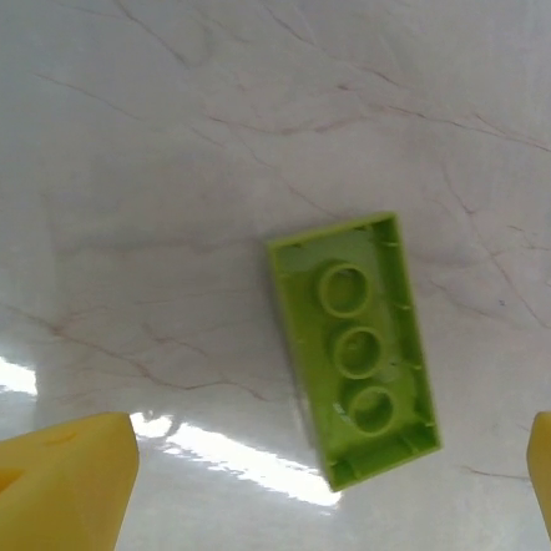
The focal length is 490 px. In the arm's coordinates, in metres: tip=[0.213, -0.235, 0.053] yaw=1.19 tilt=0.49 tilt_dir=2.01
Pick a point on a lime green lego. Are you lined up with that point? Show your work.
Lime green lego: at (354, 349)
Spot straight below the gripper: (283, 376)
Gap right in the image: about 0.016 m
Gap up in the image: about 0.008 m
Image right, in the arm's axes = (cos(yaw), sin(yaw)) = (cos(1.19), sin(1.19)) = (0.372, 0.928)
Image up, in the arm's axes = (-sin(yaw), cos(yaw)) = (-0.928, 0.372)
Move = gap right * image right + gap up * image up = 0.016 * (0.372, 0.928) + 0.008 * (-0.928, 0.372) = (-0.001, 0.018) m
Target = tip + move = (0.213, -0.235) + (-0.001, 0.018) = (0.212, -0.217) m
Length of the move = sqrt((-0.001)^2 + 0.018^2) = 0.018 m
Lined up (within 0.02 m)? 0.018 < 0.02, so yes
